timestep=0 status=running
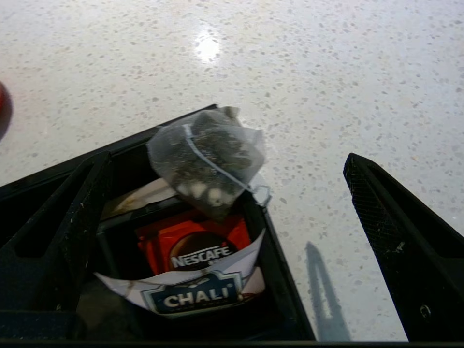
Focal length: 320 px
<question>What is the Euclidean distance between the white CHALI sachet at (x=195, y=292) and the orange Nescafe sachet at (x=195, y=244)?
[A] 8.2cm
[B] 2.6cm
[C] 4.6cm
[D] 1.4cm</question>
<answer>B</answer>
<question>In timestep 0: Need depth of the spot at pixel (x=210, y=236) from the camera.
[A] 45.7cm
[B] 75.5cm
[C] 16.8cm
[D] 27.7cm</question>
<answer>C</answer>
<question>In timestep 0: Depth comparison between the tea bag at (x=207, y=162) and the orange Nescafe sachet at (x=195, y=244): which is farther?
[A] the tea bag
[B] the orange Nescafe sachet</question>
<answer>B</answer>
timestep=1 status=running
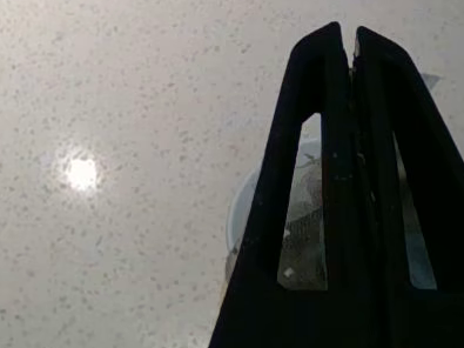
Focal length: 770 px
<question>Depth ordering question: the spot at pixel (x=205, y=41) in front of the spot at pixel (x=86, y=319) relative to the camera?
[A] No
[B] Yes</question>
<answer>A</answer>
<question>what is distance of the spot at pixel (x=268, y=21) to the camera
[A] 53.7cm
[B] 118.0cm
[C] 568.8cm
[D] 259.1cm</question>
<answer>A</answer>
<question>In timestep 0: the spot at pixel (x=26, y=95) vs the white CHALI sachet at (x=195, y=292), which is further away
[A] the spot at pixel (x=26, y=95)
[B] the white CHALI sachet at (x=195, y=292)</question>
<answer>A</answer>
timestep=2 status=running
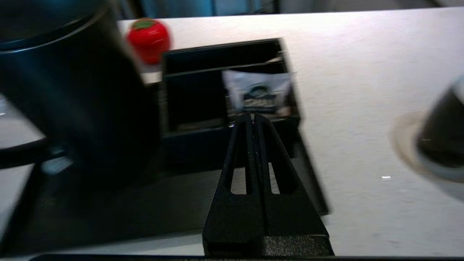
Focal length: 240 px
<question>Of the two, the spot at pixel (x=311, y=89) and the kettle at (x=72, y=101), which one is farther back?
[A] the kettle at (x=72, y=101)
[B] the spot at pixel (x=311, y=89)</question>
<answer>B</answer>
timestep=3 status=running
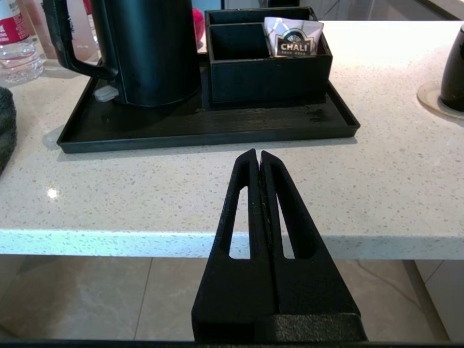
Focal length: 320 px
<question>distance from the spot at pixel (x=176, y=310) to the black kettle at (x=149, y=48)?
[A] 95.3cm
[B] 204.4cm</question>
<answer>A</answer>
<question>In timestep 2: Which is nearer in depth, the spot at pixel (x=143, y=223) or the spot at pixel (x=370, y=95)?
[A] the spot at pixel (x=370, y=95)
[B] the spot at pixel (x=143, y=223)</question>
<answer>B</answer>
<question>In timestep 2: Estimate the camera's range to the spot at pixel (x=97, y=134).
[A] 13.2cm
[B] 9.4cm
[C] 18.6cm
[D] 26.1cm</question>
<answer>D</answer>
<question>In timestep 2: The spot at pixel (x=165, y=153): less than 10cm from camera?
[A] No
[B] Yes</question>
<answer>A</answer>
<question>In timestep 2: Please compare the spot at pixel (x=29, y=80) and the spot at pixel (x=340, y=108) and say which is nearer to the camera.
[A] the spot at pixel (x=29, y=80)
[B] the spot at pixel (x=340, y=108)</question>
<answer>A</answer>
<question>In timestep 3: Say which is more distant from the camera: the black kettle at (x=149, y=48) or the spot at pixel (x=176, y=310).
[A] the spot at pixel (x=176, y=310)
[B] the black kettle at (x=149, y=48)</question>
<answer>A</answer>
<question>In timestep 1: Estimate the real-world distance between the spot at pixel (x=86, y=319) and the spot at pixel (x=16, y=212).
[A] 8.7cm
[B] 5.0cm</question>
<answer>A</answer>
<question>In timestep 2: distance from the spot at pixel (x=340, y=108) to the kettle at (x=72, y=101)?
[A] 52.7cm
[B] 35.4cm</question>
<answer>B</answer>
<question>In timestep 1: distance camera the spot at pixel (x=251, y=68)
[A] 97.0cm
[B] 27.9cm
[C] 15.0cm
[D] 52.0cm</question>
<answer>D</answer>
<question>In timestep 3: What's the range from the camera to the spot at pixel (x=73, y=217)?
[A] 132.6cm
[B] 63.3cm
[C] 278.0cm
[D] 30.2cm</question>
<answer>D</answer>
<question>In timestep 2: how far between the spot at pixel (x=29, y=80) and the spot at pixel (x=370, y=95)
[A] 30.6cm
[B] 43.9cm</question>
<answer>B</answer>
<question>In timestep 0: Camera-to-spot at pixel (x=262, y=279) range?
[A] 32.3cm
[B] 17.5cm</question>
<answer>B</answer>
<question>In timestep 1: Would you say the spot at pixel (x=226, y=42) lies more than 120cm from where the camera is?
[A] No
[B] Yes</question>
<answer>A</answer>
